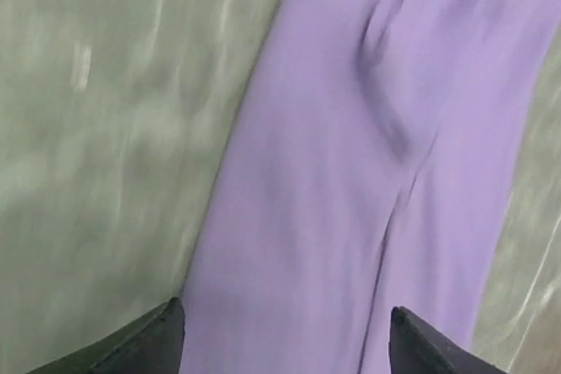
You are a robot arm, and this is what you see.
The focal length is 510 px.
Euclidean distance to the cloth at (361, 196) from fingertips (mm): 179
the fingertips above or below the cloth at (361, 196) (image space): below
